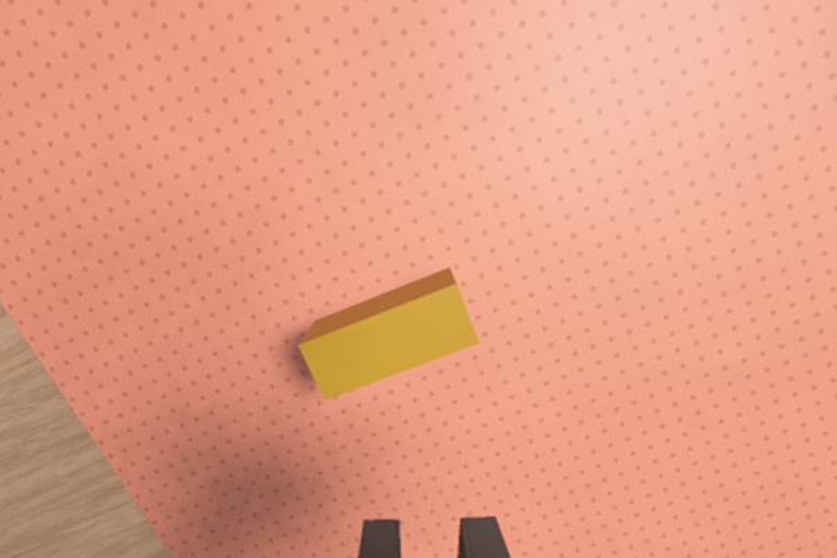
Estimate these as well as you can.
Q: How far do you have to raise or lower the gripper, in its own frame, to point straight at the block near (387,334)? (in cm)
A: up 0.4 centimeters
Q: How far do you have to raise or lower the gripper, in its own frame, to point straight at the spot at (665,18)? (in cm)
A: up 12.1 centimeters
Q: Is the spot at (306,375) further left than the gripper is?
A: yep
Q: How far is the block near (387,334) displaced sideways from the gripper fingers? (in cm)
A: left 0.9 centimeters
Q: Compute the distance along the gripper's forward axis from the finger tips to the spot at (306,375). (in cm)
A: 13.8 centimeters
